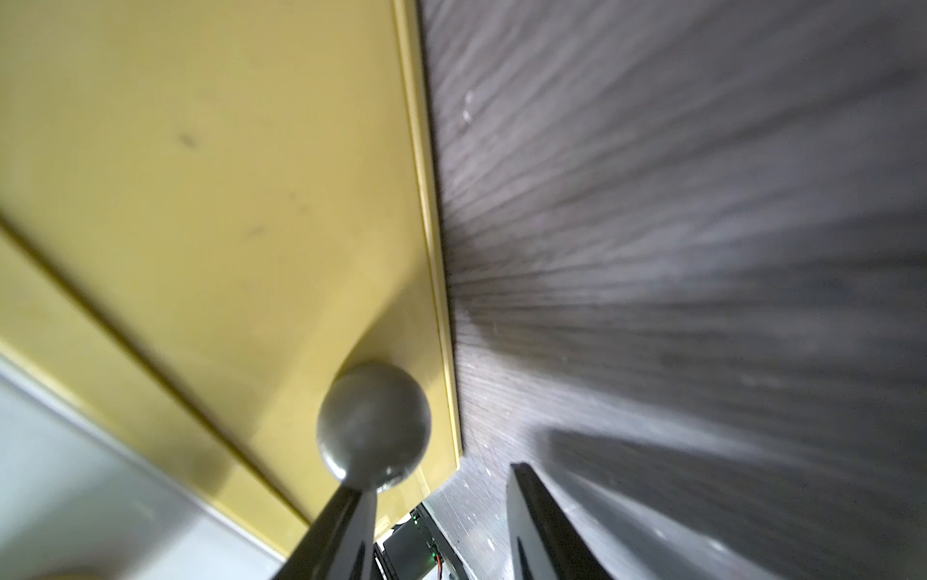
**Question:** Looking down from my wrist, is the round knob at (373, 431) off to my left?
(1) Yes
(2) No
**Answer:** 1

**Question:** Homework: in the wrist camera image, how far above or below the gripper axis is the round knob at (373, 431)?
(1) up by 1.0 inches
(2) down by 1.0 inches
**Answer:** 1

